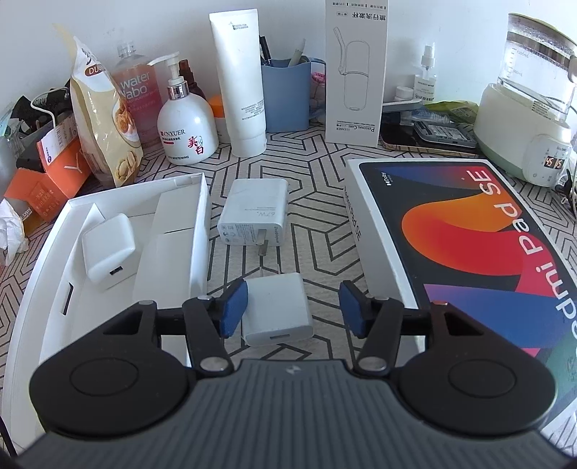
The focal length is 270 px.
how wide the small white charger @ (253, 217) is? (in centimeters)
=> Probably around 5.4cm.
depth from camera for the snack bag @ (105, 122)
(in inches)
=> Estimated at 8.7in.
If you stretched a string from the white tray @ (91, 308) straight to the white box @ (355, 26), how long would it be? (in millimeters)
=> About 385mm, straight-line.
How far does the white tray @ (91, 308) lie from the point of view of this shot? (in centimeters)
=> Close to 17.4cm.
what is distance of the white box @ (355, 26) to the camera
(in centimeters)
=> Maybe 23.6cm.
